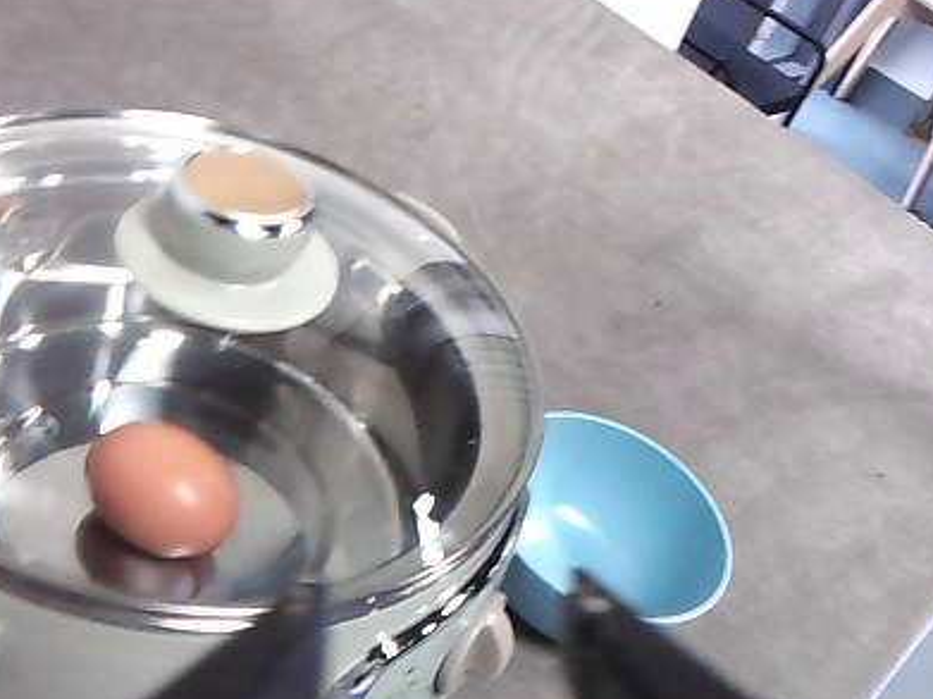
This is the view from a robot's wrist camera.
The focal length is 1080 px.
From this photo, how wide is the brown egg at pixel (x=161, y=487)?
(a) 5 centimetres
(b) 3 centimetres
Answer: a
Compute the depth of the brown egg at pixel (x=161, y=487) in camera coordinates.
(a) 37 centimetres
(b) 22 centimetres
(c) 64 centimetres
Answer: a
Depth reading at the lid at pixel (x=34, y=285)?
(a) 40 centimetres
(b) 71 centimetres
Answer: a
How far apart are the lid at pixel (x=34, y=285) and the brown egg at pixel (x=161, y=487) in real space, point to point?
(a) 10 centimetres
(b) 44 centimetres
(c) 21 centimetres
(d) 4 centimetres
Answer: a
